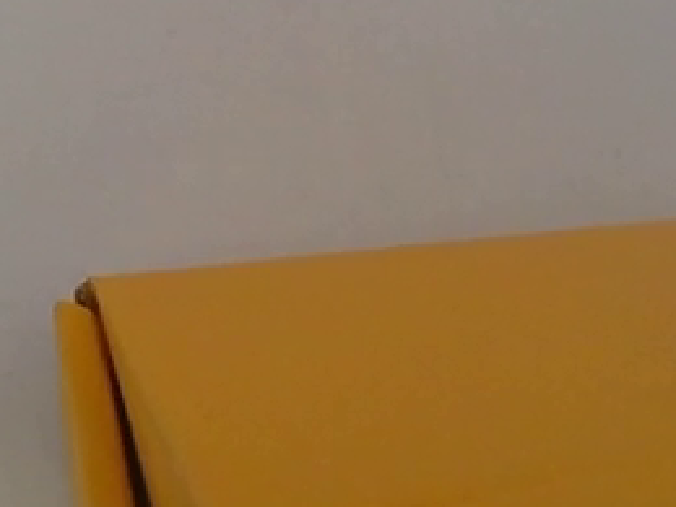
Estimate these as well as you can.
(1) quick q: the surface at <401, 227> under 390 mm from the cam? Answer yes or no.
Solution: yes
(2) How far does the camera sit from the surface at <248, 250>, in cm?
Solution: about 19.3 cm
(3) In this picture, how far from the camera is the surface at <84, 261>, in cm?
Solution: about 18.4 cm
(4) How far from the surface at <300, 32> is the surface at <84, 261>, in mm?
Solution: about 64 mm
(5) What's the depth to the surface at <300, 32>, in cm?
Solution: about 20.5 cm
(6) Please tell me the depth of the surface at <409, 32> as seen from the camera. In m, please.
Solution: about 0.212 m
